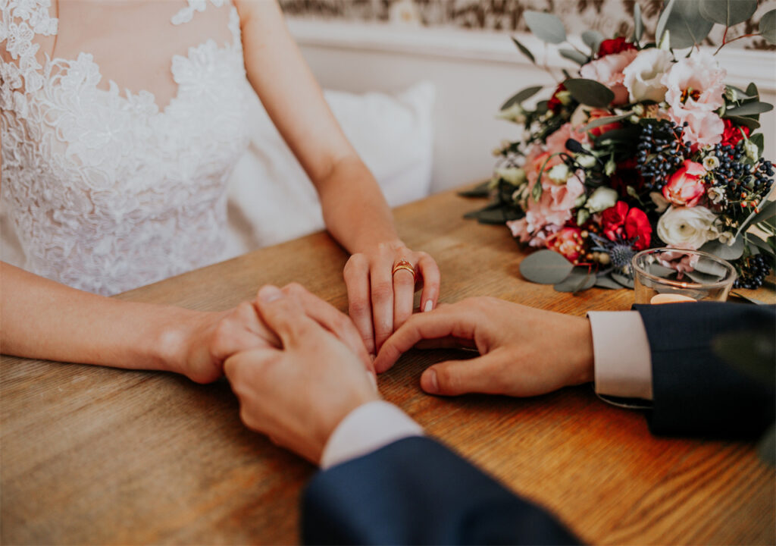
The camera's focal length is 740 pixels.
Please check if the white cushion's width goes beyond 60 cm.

No

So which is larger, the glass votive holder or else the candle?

The glass votive holder

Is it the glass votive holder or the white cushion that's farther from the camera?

The white cushion

